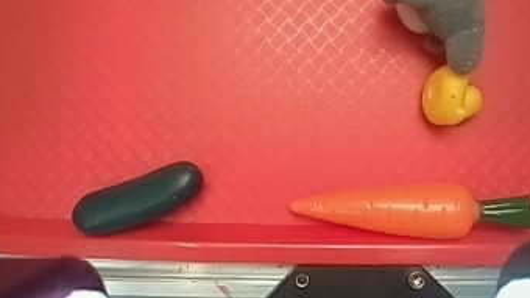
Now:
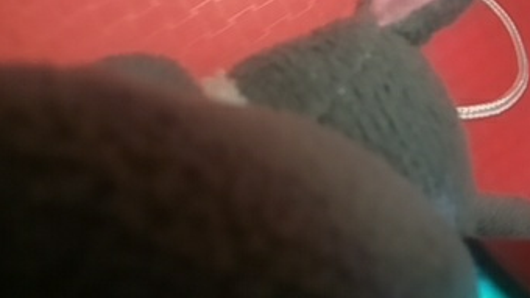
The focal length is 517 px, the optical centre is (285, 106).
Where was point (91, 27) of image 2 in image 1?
[332, 9]
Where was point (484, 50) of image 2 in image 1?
out of view
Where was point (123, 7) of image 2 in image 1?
out of view
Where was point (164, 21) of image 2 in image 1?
out of view
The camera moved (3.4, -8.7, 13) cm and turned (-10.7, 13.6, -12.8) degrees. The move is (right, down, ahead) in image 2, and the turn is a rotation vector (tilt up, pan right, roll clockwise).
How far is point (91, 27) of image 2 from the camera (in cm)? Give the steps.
In image 1: (332, 9)
Lens distortion: small
Corrected for the turn = (332, 9) rotated by (10.7, -13.6, 12.8) degrees = (241, -96)
Parallax in x = 241 − 91 = 150 px
Pixels from centre = 241 − 285 = -44 px
Depth = (focal length × move right − pixels from centre × move ahead) ÷ parallax = (517 × 3.4 − (-44) × 13) ÷ 150 = (1757.8 − (-572)) ÷ 150 = 2329.8 ÷ 150 = 15.5 cm
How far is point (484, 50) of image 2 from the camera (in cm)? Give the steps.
In image 1: out of view, so can't triangulate
Depth by eye ≈ 17.8 cm
